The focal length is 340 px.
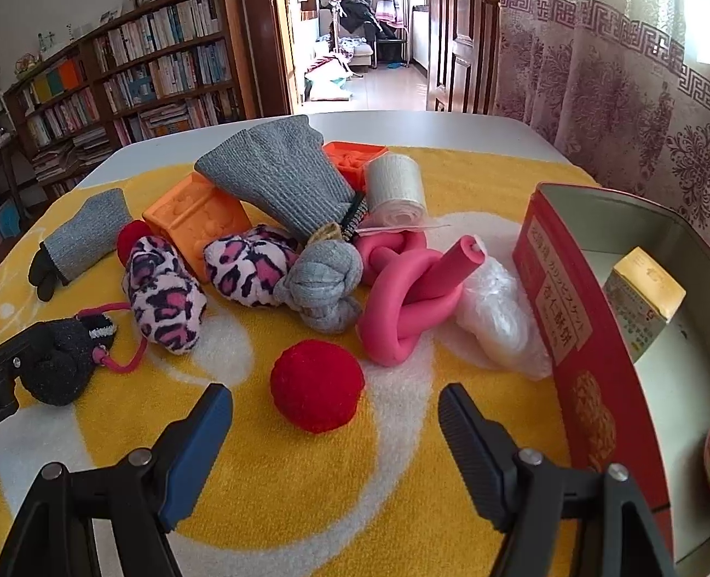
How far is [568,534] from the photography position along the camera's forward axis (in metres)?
0.099

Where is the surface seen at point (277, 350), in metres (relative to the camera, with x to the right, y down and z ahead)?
(-0.042, 0.034, 0.179)

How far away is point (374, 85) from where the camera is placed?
10.369ft

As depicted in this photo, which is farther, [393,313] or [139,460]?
[393,313]

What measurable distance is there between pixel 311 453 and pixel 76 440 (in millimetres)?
144

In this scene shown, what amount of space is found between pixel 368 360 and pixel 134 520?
0.136 meters

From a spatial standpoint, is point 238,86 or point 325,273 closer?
point 325,273

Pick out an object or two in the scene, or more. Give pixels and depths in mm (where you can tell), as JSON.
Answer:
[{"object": "red tin box", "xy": [569, 321], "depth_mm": 150}, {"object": "small carton", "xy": [642, 304]}, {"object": "red pom-pom", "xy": [318, 385], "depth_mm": 129}]

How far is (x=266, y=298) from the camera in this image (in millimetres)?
180

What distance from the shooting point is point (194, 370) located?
0.170 metres

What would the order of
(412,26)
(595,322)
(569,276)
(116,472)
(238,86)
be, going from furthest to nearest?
(412,26) > (238,86) > (569,276) > (595,322) > (116,472)

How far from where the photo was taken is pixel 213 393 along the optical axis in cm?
9.9

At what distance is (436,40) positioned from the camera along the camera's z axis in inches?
47.10

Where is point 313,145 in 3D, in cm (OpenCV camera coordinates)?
(-2.6, -9.2, 20.1)

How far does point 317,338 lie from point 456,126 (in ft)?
1.355

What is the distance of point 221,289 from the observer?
0.589ft

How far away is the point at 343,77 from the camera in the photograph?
278.0 cm

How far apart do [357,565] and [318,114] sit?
56.6 centimetres
